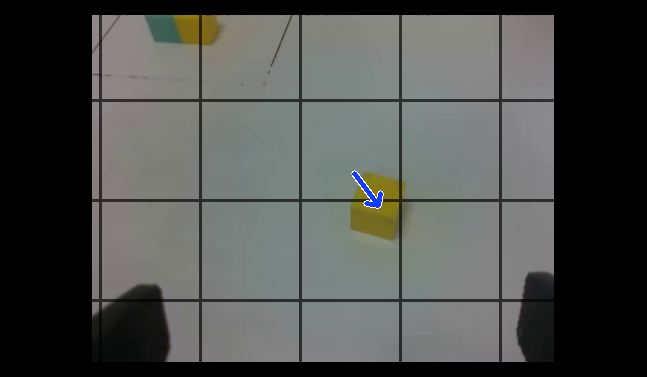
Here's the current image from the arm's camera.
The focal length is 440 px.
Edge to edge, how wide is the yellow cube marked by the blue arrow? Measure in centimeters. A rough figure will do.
4 centimeters.
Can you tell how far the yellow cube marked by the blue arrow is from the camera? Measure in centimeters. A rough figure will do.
37 centimeters.
